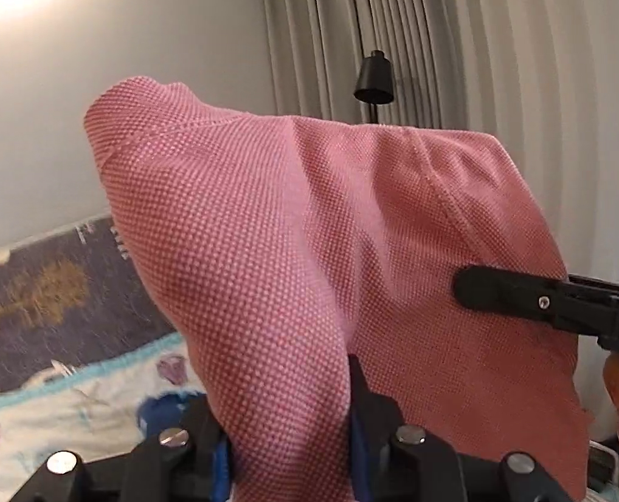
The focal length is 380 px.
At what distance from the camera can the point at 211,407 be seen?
0.271ft

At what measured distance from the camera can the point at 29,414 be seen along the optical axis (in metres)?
0.64

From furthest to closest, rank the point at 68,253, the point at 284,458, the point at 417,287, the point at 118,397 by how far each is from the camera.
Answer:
the point at 68,253
the point at 118,397
the point at 417,287
the point at 284,458

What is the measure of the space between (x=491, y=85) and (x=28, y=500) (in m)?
1.31

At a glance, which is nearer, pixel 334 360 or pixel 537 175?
pixel 334 360

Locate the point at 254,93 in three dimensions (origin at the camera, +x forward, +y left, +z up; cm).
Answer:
(156.9, 24.0, 71.3)

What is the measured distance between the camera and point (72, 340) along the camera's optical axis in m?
0.87

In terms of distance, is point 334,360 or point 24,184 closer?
point 334,360

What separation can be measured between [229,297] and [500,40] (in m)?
1.25

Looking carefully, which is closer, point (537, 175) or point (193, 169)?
point (193, 169)

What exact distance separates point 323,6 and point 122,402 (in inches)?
62.30

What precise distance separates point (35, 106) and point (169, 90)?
133.8 centimetres

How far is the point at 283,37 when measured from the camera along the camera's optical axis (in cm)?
152.6

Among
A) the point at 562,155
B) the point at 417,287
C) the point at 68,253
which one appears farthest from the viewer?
the point at 68,253

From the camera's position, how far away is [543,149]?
94.0cm

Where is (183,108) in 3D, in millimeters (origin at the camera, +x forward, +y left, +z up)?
(103, 37, 44)

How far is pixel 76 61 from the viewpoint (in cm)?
104.0

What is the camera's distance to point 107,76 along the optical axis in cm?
113.7

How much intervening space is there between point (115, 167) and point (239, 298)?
49 millimetres

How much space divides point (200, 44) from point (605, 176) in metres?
1.56

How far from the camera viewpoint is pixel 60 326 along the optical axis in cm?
88.3

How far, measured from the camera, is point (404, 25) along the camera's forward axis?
1.15 metres

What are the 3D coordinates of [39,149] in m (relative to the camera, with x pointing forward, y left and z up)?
(1.014, 0.928, 0.373)
